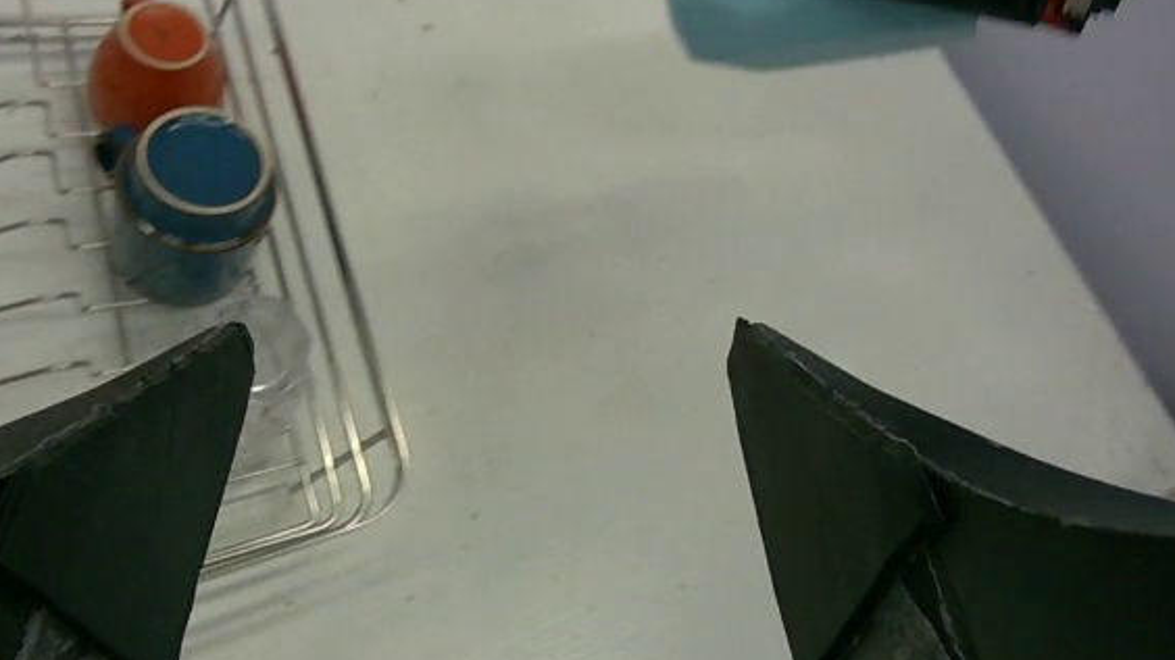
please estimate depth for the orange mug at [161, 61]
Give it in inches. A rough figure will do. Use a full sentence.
The depth of the orange mug at [161, 61] is 14 in.

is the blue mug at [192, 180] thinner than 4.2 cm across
No

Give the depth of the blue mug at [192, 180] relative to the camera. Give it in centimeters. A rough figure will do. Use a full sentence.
The range from the camera to the blue mug at [192, 180] is 32 cm.

